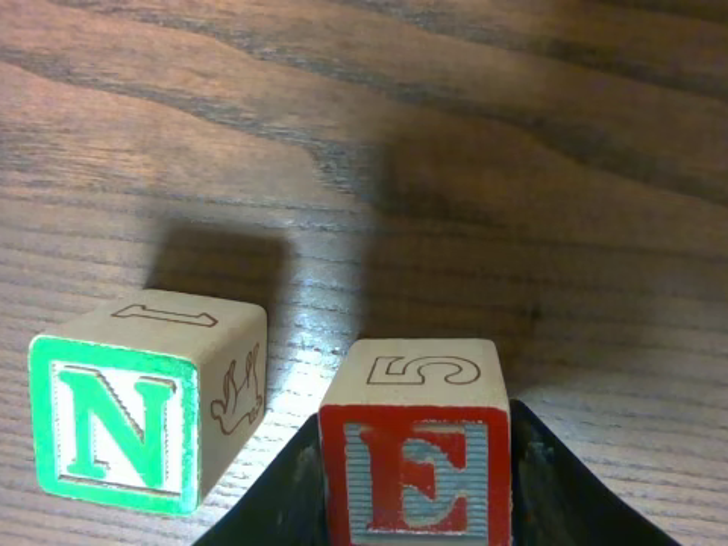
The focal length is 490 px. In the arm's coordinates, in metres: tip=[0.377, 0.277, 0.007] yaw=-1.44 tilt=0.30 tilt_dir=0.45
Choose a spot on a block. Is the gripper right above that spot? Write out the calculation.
Block: pixel (147, 370)
Spot straight below the gripper: (403, 451)
Gap right in the image ≈ -0.040 m
Gap up in the image ≈ 0.021 m
Image right, in the arm's axes = (cos(yaw), sin(yaw)) = (cos(-1.44), sin(-1.44)) = (0.130, -0.991)
Image up, in the arm's axes = (-sin(yaw), cos(yaw)) = (0.991, 0.130)
Move = gap right · image right + gap up · image up = -0.040 · (0.130, -0.991) + 0.021 · (0.991, 0.130) = (0.016, 0.042) m
Target = tip + move = (0.377, 0.277) + (0.016, 0.042) = (0.393, 0.319) m
Length of the move = √(0.016² + 0.042²) = 0.045 m
Lined up (within 0.02 m)? 0.045 ≥ 0.02, so no
